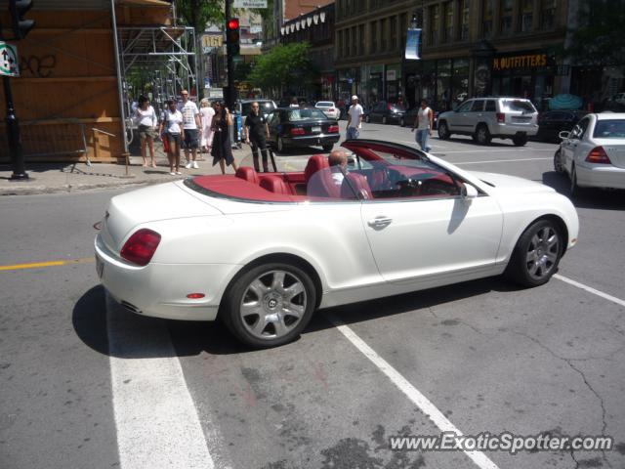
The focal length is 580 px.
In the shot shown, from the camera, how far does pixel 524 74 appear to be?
114ft

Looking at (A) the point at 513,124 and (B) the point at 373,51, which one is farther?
(B) the point at 373,51

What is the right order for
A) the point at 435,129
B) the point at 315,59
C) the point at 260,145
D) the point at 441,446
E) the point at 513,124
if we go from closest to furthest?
the point at 441,446 → the point at 260,145 → the point at 513,124 → the point at 435,129 → the point at 315,59

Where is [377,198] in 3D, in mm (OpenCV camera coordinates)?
(529, -290, 4695)

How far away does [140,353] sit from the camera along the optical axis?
419cm

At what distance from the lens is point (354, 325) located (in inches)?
185

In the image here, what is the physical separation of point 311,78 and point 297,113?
53.4m

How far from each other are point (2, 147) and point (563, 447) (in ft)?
48.3

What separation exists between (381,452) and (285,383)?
2.97 ft

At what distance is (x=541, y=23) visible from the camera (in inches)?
1305

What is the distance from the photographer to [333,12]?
65000mm

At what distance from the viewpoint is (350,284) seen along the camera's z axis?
445 centimetres

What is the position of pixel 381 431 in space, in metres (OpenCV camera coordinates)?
(0.38, 1.10, 3.22)

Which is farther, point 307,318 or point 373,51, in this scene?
point 373,51

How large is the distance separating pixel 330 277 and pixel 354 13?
194ft

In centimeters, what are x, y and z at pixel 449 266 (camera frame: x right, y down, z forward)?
(117, 27, 491)

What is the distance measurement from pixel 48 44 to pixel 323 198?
12013 millimetres

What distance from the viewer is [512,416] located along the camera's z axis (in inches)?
132

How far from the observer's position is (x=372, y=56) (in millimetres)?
55031

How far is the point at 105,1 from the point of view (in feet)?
44.5

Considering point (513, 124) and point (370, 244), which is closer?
point (370, 244)

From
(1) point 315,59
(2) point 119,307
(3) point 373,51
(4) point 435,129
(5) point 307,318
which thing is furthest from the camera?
(1) point 315,59

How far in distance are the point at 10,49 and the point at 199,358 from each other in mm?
10060
